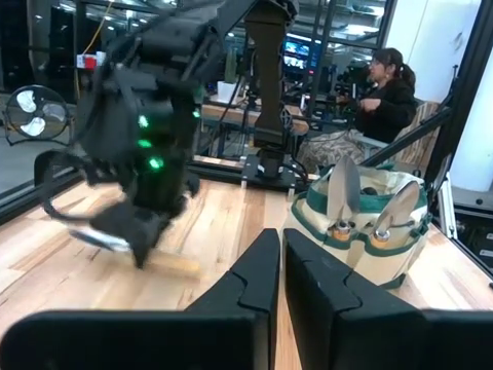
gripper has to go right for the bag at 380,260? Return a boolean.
true
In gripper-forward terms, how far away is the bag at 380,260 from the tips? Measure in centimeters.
23.2
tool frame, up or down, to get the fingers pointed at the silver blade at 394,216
down
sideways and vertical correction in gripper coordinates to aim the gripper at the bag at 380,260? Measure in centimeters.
13.6 to the right, 15.1 down
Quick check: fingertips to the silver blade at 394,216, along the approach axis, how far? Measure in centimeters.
23.4
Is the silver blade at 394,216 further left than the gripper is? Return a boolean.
false
